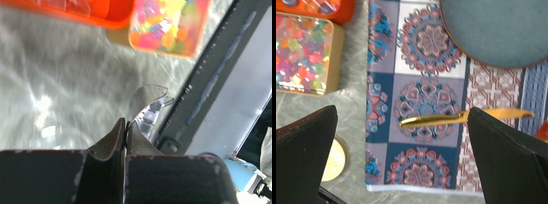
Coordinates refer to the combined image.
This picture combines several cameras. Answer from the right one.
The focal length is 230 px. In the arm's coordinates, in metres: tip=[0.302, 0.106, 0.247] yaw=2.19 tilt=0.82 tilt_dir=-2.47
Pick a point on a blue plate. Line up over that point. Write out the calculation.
Blue plate: at (510, 1)
Spot straight below the gripper: (415, 86)
Error right in the image ≈ 0.148 m
Error up in the image ≈ 0.132 m
Image right, in the arm's axes = (cos(yaw), sin(yaw)) = (cos(2.19), sin(2.19)) = (-0.580, 0.814)
Image up, in the arm's axes = (-sin(yaw), cos(yaw)) = (-0.814, -0.580)
Move = error right × image right + error up × image up = 0.148 × (-0.580, 0.814) + 0.132 × (-0.814, -0.580) = (-0.193, 0.044) m
Goal = tip + move = (0.302, 0.106) + (-0.193, 0.044) = (0.109, 0.150) m
Length of the move = √((-0.193)² + 0.044²) = 0.198 m
Lined up before the move (within 0.02 m)? 0.198 ≥ 0.02, so no
